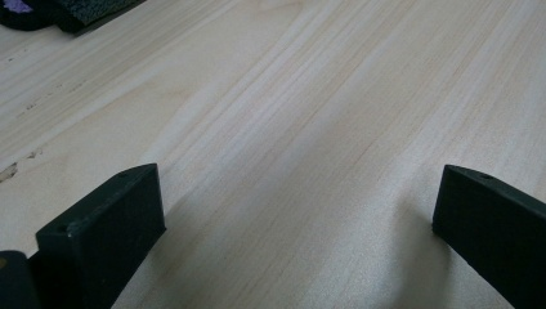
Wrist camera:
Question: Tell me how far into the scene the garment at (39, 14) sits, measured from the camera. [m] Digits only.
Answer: 0.139

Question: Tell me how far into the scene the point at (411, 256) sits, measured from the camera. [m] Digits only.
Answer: 0.091

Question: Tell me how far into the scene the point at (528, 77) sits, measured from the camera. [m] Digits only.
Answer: 0.127

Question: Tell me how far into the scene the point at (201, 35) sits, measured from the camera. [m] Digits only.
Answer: 0.139

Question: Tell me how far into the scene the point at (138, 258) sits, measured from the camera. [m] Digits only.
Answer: 0.071

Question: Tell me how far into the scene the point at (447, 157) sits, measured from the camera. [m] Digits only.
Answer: 0.108

